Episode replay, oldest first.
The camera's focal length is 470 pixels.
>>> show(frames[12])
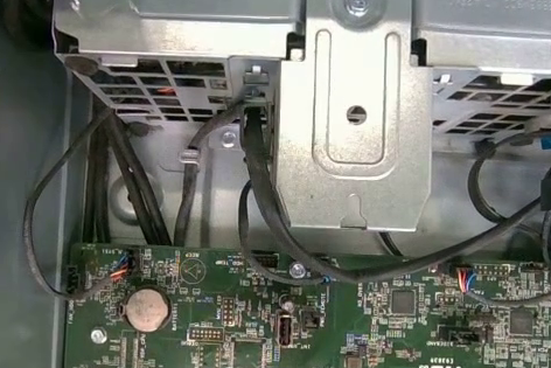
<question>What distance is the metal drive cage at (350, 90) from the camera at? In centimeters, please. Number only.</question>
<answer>14.5</answer>
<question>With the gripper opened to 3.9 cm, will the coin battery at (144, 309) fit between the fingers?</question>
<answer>Yes</answer>
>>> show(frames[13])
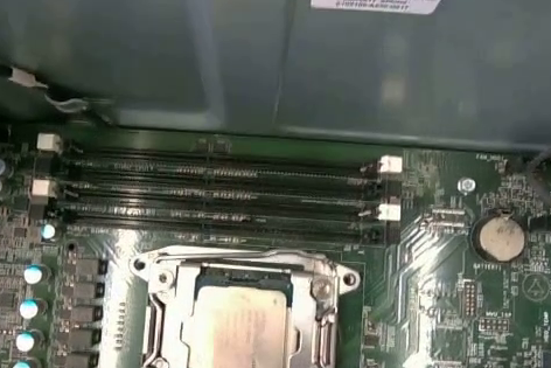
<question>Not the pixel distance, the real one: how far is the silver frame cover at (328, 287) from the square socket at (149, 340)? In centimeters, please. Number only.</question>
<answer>8.1</answer>
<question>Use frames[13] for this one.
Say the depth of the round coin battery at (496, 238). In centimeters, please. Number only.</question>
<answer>20.3</answer>
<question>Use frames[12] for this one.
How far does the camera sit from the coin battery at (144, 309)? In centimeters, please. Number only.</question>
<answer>21.7</answer>
